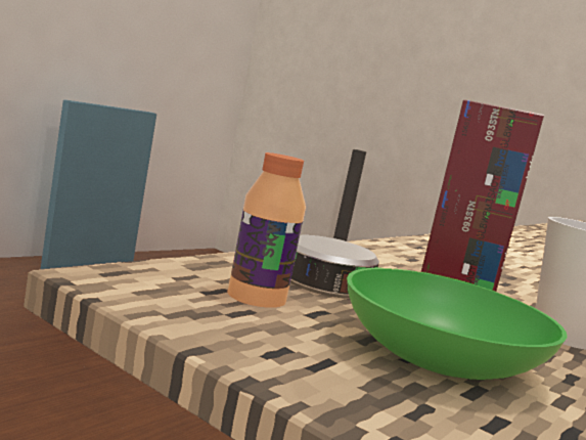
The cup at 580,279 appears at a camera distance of 53.8 centimeters.
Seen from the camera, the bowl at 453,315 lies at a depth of 51.1 centimeters.
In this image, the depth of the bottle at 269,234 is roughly 47.8 centimeters.
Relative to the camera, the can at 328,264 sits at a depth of 54.5 centimeters.
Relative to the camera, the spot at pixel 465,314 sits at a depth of 51.0 centimeters.
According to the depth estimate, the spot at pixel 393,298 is 50.9 centimeters from the camera.
